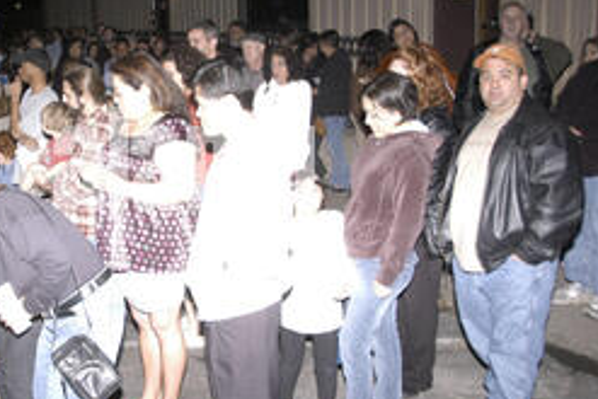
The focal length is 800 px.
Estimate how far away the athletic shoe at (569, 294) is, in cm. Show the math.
Edge pixels: (553, 296), (588, 296)
Physical span parallel to the image plane ≈ 26.4 cm
Apparent span = 588 - 553 = 35 px
Depth = focal length * physical span / apparent span = 800 * 26.4 / 35 = 603.4 cm
